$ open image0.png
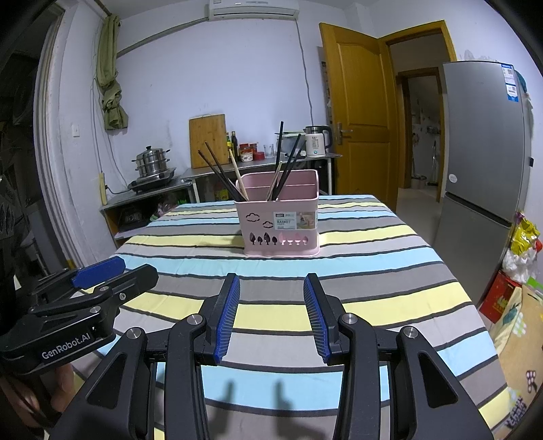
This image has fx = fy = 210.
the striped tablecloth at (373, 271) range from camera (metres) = 0.30
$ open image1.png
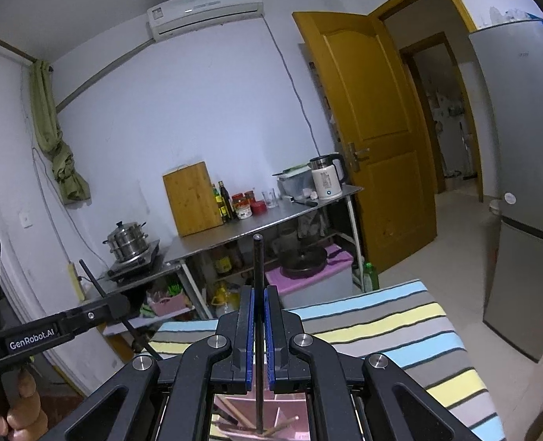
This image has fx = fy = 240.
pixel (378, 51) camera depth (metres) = 1.33
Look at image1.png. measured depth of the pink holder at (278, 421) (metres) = 0.21
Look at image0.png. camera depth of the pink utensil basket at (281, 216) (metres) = 0.35
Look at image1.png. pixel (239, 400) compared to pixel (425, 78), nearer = pixel (239, 400)
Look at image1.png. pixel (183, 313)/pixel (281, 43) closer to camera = pixel (183, 313)
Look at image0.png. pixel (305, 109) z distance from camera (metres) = 1.71
